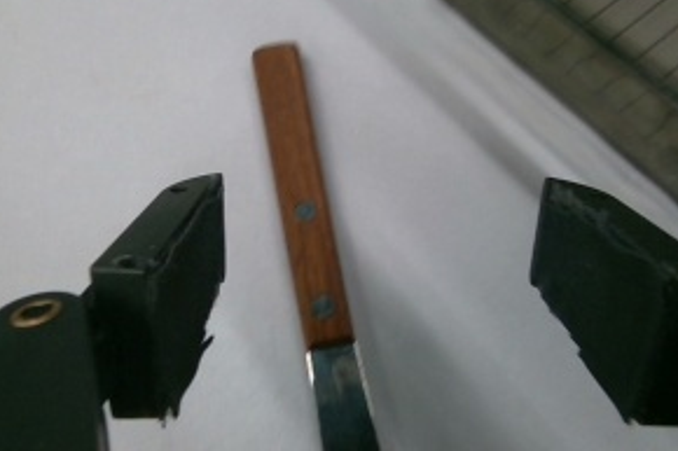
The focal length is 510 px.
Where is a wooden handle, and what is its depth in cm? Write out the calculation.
Pixel: (307, 223)
Opposite edges: (280, 199), (323, 191)
Size in pixels = sqrt((323 - 280)^2 + (199 - 191)^2) = 44 px
True size ≈ 1.3 cm
Distance from the camera = focal length * true size / size in pixels = 510 * 1.3 / 44 = 15.1 cm
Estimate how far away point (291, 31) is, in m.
0.181
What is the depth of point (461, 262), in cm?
14.2
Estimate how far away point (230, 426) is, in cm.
12.8
